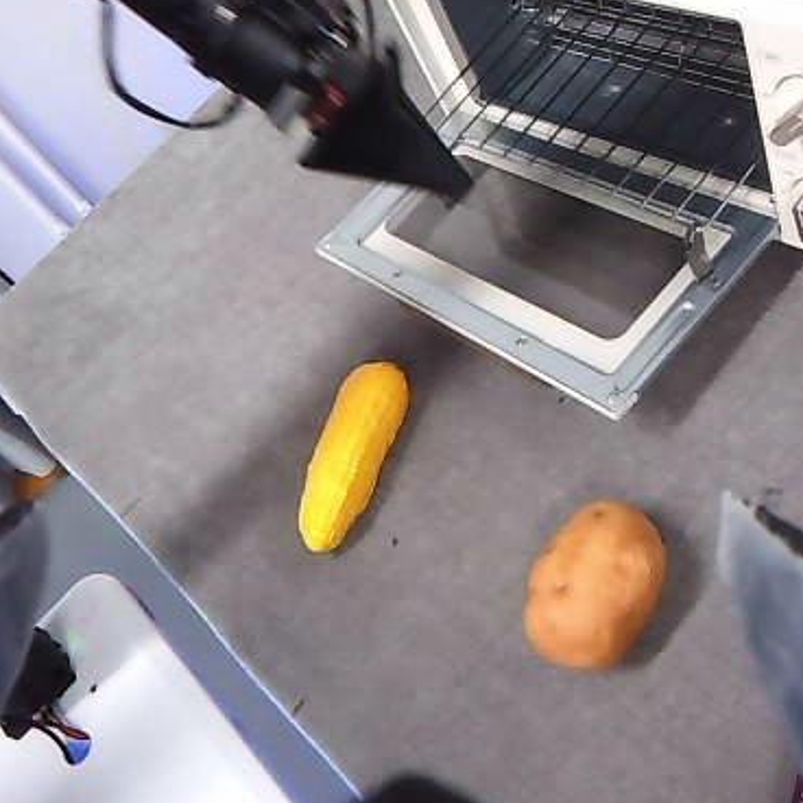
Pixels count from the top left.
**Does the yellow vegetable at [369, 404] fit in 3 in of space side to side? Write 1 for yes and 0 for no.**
1

